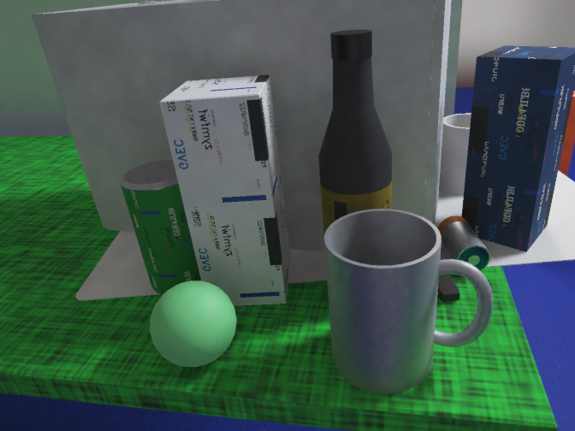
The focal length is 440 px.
Q1. How far does the box at <231, 185> lie from the point of view of this shot (cm)?
A1. approximately 36.3 centimetres

Q2. Between the mug at <391, 298> and the can at <160, 224>, which is nearer the lens?
A2. the mug

Q3. Depth estimate for the battery at <463, 242>, please. I need it in cm.
A3. approximately 42.1 centimetres

Q4. Report the depth value at the spot at pixel <179, 312>. I need it in cm.
A4. approximately 32.9 centimetres

